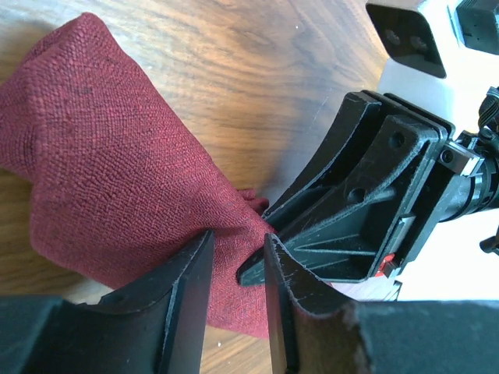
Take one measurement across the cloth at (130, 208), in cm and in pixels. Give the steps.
True size ≈ 6.8 cm
Endpoints: (66, 268), (200, 145)
Size in the image = sqrt((200 - 66)^2 + (268 - 145)^2) = 182 px
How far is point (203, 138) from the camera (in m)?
0.155
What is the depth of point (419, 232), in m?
0.157
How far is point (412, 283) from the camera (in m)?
0.738
